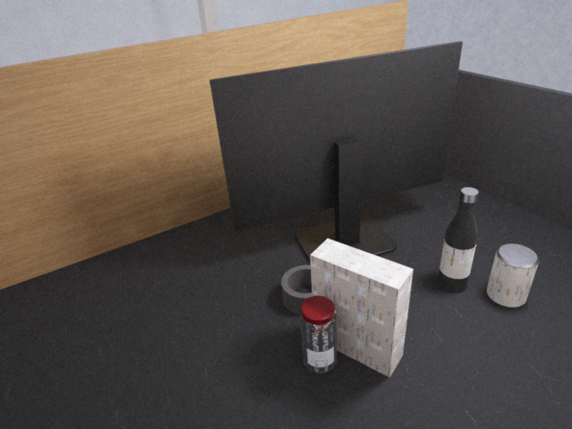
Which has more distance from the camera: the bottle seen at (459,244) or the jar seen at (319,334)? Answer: The bottle is further.
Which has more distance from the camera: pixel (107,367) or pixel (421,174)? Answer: Pixel (421,174) is further.
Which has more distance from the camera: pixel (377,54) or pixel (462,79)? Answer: Pixel (462,79) is further.
